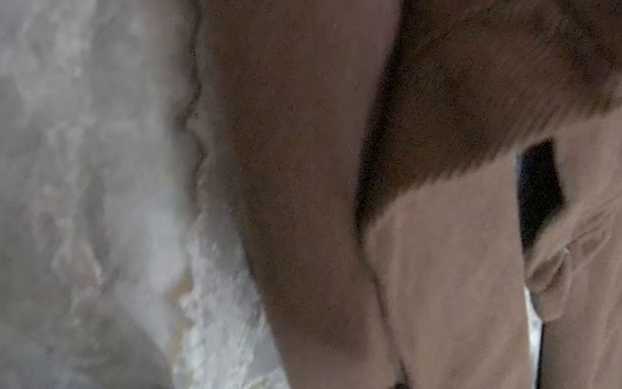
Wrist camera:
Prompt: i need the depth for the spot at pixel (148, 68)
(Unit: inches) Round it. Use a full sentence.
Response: The spot at pixel (148, 68) sits 3 in from the camera.

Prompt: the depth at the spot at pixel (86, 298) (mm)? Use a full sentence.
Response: The spot at pixel (86, 298) sits 81 mm from the camera.

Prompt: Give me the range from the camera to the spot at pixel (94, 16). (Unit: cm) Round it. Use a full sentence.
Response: Along the camera's viewing axis, the spot at pixel (94, 16) is 7 cm out.

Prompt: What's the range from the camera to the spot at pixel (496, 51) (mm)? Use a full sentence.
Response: The depth of the spot at pixel (496, 51) is 82 mm.

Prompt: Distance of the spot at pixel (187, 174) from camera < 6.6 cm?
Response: no

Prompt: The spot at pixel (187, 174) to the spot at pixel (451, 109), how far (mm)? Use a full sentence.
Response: distance from the spot at pixel (187, 174) to the spot at pixel (451, 109) is roughly 51 mm

